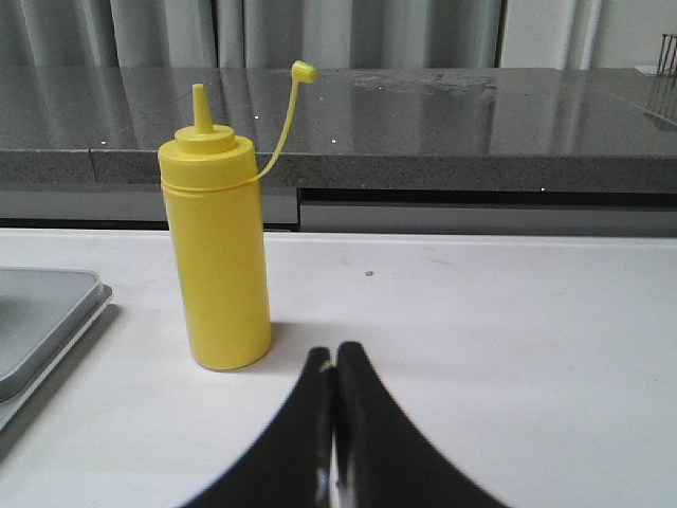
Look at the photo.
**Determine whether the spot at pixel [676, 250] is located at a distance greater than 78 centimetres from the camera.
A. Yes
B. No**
B.

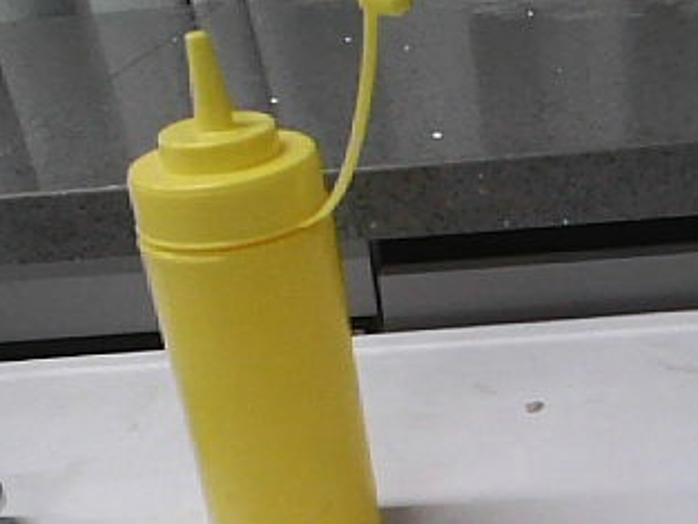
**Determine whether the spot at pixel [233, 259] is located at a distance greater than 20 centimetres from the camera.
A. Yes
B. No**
A.

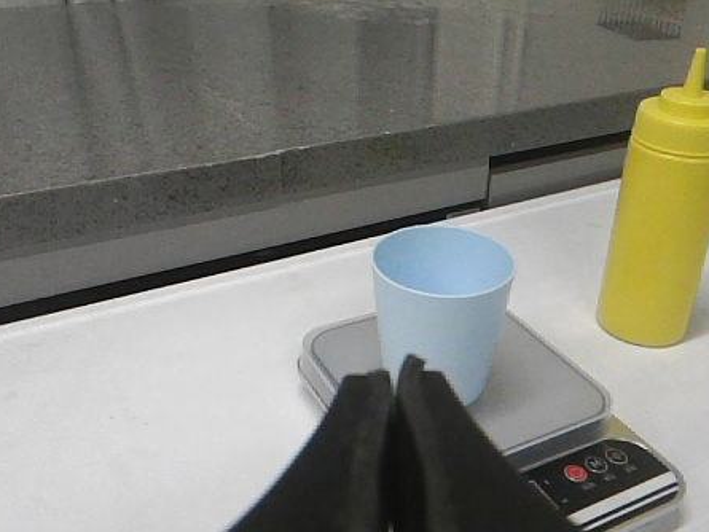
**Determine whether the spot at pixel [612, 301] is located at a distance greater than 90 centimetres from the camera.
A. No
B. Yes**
A.

